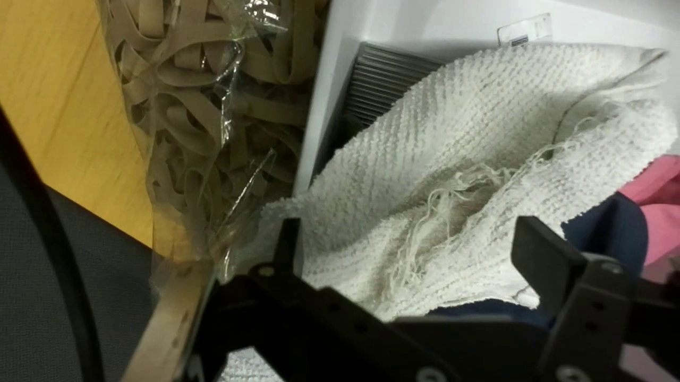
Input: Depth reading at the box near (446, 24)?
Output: The box near (446, 24) sits 25.9 centimetres from the camera.
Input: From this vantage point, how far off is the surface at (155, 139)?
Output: The range from the camera to the surface at (155, 139) is 24.8 centimetres.
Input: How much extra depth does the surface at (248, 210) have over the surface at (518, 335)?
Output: The range offset of the surface at (248, 210) beyond the surface at (518, 335) is 15.8 centimetres.
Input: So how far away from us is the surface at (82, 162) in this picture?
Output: The photo places the surface at (82, 162) at a depth of 36.9 centimetres.
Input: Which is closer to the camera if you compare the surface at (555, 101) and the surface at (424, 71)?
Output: The nearer to the camera, of the surface at (555, 101) and the surface at (424, 71), is the surface at (555, 101).
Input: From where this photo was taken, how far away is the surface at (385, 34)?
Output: The surface at (385, 34) appears at a camera distance of 26.8 centimetres.
